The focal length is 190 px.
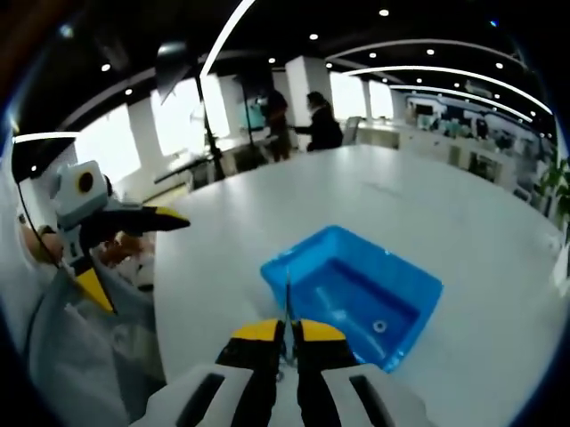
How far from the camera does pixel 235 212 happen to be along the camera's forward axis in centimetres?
45.6

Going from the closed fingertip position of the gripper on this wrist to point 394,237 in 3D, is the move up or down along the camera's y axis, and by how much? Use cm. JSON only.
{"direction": "up", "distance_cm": 4.5}

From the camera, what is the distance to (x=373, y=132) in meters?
2.660

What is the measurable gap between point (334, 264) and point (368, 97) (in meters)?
5.707

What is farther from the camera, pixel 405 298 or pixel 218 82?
pixel 218 82

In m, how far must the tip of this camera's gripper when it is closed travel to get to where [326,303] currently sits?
0.100

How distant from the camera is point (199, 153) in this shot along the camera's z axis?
72.8 cm

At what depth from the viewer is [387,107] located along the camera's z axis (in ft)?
14.295

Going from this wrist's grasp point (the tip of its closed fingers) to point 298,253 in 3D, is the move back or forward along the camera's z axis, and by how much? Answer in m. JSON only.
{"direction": "forward", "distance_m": 0.104}

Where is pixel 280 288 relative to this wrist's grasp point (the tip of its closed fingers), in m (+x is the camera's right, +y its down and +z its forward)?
(-0.011, 0.001, 0.062)

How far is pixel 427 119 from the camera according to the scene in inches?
121.45

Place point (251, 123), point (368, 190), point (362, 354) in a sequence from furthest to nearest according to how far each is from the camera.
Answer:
point (251, 123)
point (368, 190)
point (362, 354)

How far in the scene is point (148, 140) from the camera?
272.7cm

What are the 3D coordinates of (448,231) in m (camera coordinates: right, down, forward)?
(0.319, 0.008, 0.272)

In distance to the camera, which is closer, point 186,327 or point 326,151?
point 186,327

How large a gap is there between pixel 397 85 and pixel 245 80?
549.6 cm

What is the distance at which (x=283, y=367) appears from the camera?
5.99 inches

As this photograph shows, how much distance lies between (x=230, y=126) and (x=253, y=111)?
88.24 inches

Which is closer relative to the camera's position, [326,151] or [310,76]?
[326,151]

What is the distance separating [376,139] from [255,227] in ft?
10.406

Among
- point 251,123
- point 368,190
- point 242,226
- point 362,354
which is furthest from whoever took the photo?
point 251,123

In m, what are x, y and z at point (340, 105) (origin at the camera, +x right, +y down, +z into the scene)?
(1.310, -2.993, 3.779)

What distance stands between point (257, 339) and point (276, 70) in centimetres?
467.0

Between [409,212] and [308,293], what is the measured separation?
0.293 meters

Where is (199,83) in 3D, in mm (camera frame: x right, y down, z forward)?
(-413, -686, 627)

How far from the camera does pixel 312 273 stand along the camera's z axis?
25.3cm

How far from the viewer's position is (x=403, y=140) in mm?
1943
